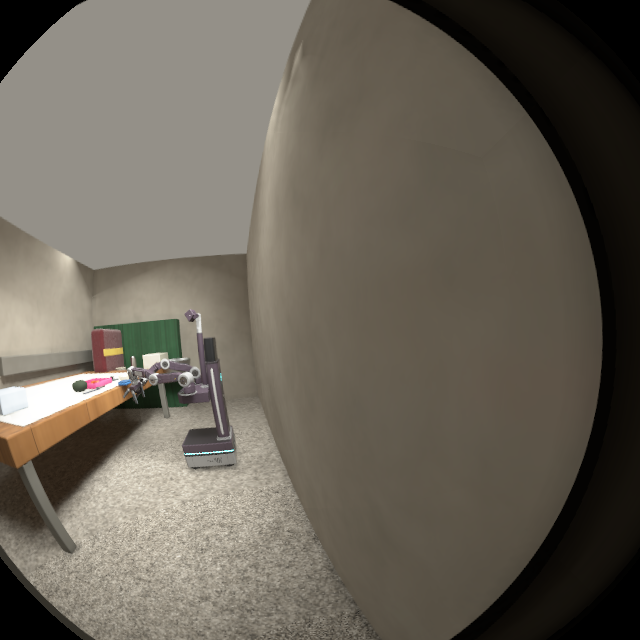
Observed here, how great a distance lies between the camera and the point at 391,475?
314 mm

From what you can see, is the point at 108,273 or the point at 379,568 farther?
the point at 108,273

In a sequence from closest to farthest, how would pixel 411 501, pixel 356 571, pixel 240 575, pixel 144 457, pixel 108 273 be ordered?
pixel 411 501 < pixel 356 571 < pixel 240 575 < pixel 144 457 < pixel 108 273

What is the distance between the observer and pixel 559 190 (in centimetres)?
8.7

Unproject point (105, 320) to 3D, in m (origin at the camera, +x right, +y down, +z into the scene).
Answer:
(-3.878, 0.009, 3.118)

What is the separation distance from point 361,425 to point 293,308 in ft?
1.693

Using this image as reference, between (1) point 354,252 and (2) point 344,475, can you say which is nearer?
(1) point 354,252

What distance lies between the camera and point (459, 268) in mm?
195

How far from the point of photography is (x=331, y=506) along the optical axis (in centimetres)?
61.7

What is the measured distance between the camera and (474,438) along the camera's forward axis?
17.9cm

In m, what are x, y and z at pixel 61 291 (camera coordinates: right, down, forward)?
(-3.909, -0.431, 2.084)

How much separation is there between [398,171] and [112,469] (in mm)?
2625

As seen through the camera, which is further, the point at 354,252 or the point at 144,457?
the point at 144,457

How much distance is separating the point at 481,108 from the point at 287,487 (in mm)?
1882

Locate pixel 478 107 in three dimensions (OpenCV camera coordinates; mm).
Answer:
(144, -193, 121)

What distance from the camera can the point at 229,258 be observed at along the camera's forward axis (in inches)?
156.46

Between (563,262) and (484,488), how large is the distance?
0.698ft

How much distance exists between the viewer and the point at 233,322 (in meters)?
3.939

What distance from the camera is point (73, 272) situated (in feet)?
7.822

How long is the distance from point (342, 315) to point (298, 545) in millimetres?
1206

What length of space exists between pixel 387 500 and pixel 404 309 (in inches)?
12.87

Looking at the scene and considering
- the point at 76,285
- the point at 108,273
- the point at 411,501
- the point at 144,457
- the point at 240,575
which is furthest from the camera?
the point at 108,273

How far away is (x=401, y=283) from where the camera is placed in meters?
0.282
